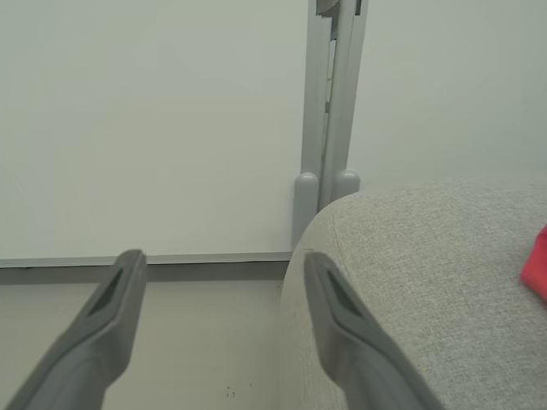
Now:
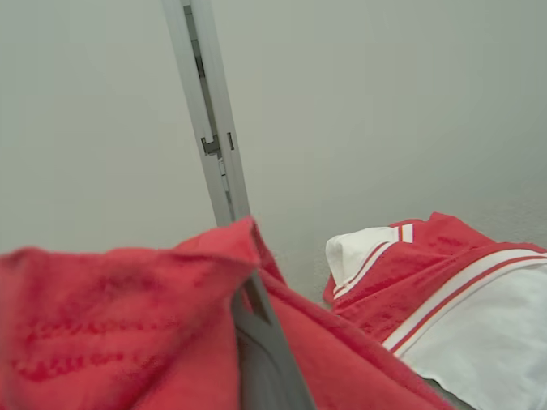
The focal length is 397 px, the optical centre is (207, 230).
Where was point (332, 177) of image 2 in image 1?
[483, 92]
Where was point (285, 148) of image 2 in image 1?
[432, 32]
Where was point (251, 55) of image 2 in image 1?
out of view
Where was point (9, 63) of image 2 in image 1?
out of view
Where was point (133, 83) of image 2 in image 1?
out of view
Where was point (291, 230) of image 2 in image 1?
[398, 155]
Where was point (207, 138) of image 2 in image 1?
out of view
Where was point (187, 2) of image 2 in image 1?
out of view
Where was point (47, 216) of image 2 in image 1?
[81, 63]
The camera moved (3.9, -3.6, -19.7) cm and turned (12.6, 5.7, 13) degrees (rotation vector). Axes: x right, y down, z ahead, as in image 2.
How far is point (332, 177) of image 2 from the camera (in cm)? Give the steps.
Match in image 1: (483, 92)
Lens distortion: too large to triangulate
Estimated depth ≈ 84.4 cm
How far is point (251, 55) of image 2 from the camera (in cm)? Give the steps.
Match in image 1: out of view, so can't triangulate
Estimated depth ≈ 74.6 cm
